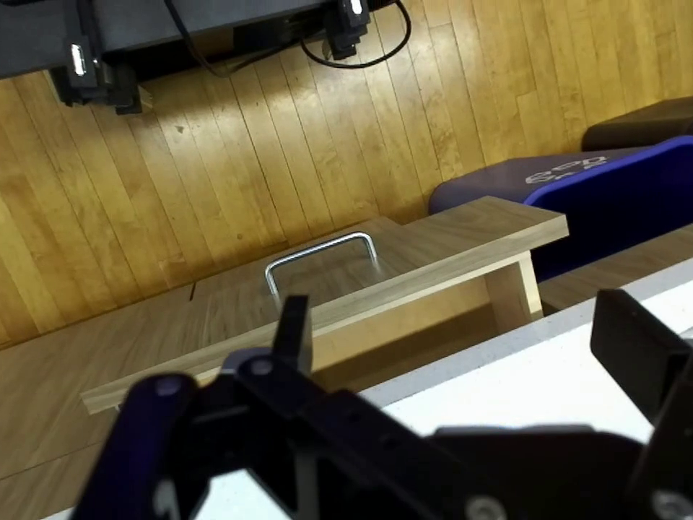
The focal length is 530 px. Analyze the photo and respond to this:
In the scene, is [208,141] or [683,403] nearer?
[683,403]

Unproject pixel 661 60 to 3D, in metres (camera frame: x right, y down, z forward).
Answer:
(0.776, -0.492, 1.297)

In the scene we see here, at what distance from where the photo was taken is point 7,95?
104.3cm

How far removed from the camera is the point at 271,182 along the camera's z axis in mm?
1181

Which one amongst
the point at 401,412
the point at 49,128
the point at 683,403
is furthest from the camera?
the point at 49,128

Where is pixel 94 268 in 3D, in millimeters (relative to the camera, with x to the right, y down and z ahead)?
(-543, 18, 1149)

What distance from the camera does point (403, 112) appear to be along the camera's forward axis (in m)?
1.206

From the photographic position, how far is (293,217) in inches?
47.48

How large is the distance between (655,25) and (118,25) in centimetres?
129.8

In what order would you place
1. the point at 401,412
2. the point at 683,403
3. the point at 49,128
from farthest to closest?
the point at 49,128
the point at 401,412
the point at 683,403

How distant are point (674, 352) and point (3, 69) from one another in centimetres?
54.1

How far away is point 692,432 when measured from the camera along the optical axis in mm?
87

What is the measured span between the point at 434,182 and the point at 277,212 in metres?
0.374

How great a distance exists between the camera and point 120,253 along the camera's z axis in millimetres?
1151

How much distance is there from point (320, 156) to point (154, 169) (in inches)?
14.05

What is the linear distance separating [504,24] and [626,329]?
1245 millimetres

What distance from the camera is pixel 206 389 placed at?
0.117 m

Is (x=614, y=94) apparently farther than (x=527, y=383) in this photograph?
Yes

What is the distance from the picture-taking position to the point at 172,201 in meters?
1.150

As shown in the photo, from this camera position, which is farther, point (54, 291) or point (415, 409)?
point (54, 291)

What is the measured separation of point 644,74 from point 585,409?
3.752 feet

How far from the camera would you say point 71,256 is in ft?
3.721

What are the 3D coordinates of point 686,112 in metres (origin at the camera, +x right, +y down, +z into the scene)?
(0.719, -0.313, 1.113)
